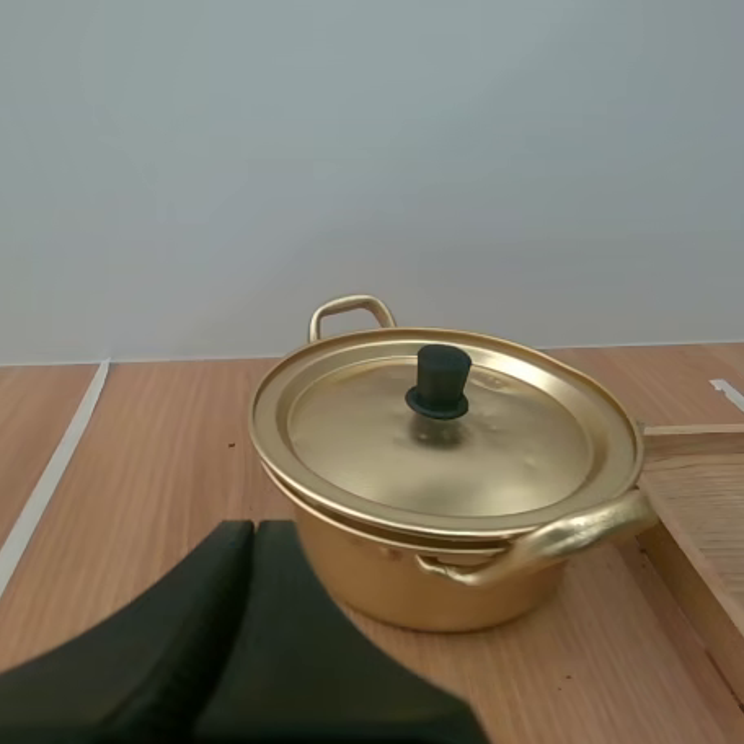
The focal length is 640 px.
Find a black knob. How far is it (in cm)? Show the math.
Pixel: (438, 398)
Edge pixels: (435, 418), (441, 345)
Span in the image = √((441 - 435)² + (418 - 345)²) = 73 px
True span ≈ 3.2 cm
Depth = focal length × true span / span in the image = 640 × 3.2 / 73 = 28.1 cm
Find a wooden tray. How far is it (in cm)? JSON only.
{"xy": [743, 493], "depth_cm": 33.6}
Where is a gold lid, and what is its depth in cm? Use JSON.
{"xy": [544, 447], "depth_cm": 26.8}
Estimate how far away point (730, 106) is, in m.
0.421
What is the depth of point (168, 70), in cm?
39.8
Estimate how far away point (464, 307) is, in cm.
48.7
